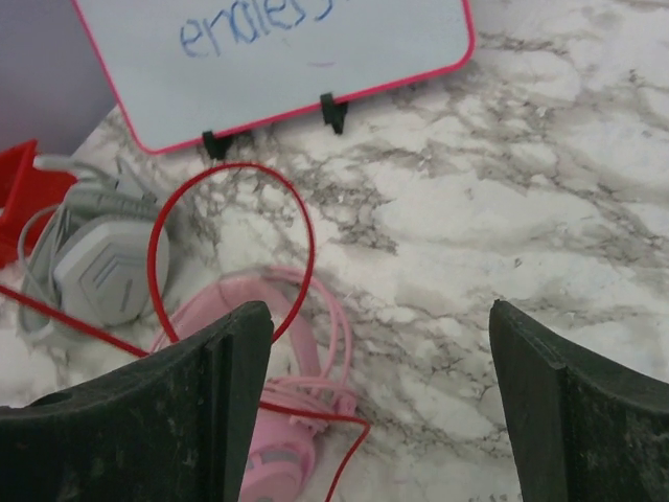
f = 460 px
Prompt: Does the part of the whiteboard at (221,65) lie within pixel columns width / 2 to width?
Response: no

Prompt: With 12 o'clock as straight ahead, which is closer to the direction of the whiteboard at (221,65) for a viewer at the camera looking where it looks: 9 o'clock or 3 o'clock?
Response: 9 o'clock

